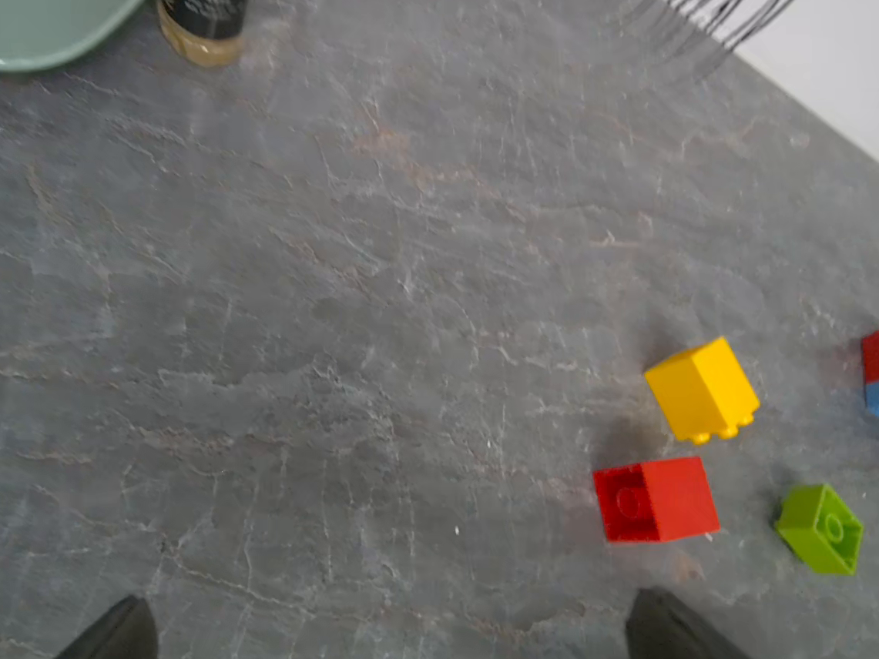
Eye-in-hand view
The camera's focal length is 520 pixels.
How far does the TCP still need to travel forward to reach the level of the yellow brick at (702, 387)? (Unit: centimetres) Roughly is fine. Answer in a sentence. The forward distance from the fingertips along the approach axis to the yellow brick at (702, 387) is 16 cm.
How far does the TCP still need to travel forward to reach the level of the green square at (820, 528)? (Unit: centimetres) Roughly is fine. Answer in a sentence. The forward distance from the fingertips along the approach axis to the green square at (820, 528) is 14 cm.
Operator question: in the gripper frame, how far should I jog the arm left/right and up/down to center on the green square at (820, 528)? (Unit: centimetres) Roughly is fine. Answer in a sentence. In the gripper frame, pointing the fingers straight at the green square at (820, 528) calls for a shift of 23 cm right and 13 cm down.
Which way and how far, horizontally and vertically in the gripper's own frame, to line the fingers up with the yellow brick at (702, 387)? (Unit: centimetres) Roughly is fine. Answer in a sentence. To center the yellow brick at (702, 387) on the tool axis, the gripper moves 16 cm right and 6 cm down.
